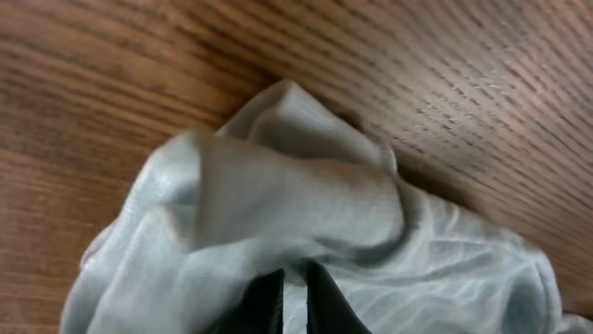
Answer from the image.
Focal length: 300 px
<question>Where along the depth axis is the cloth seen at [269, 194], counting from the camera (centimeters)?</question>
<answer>6.7 cm</answer>
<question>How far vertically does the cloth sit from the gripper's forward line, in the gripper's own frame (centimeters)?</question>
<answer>3.7 cm up</answer>
